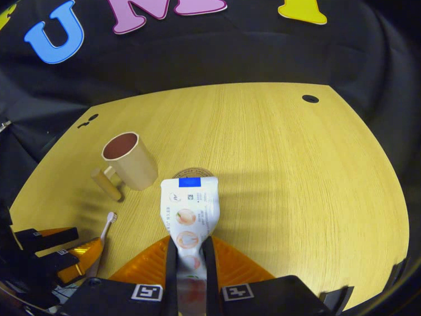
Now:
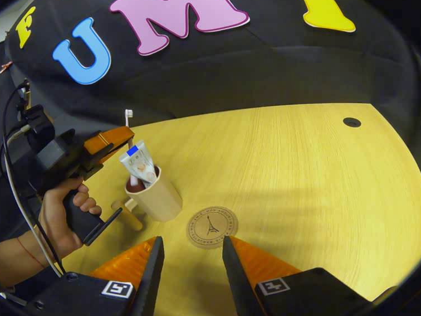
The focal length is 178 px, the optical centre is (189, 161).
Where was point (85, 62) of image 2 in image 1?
[56, 41]
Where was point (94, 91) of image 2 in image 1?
[61, 71]
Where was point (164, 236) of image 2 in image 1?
[146, 200]
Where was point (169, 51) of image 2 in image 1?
[143, 31]
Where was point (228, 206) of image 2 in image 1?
[204, 166]
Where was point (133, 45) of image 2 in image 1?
[109, 24]
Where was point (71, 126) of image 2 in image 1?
[33, 108]
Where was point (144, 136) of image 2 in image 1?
[111, 111]
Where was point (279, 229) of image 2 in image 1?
[254, 182]
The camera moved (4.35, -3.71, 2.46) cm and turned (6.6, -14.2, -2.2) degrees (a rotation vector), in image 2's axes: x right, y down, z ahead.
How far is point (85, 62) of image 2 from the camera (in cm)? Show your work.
Same point in image 1: (56, 41)
Lens distortion: too large to triangulate
Estimated depth ~ 53.2 cm
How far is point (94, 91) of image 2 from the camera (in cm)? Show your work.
Same point in image 1: (61, 71)
Lens distortion: too large to triangulate
Estimated depth ~ 66.8 cm
